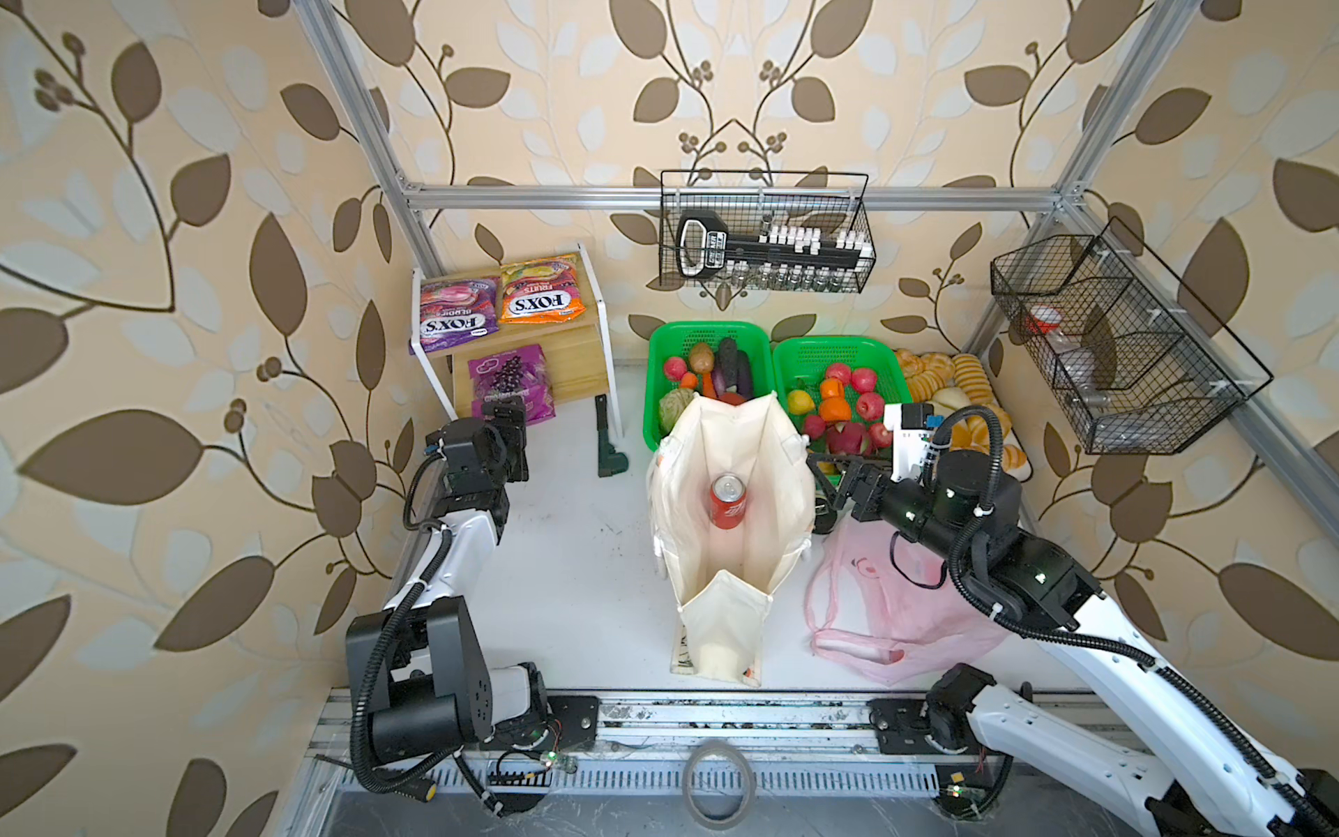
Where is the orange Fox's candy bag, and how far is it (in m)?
(545, 290), 0.827 m
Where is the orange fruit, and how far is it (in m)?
(834, 406), 1.074 m
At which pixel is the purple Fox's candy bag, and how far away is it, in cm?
(454, 311), 81.0 cm
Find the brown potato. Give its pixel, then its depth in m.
(702, 358), 1.137 m
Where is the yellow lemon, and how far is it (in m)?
(800, 402), 1.094 m
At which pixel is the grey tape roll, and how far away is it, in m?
(714, 745), 0.757 m
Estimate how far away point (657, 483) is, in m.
0.732
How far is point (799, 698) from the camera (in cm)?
78.0
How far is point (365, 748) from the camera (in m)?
0.410
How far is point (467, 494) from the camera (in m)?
0.671
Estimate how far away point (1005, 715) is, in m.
0.601
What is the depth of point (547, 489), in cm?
135.2
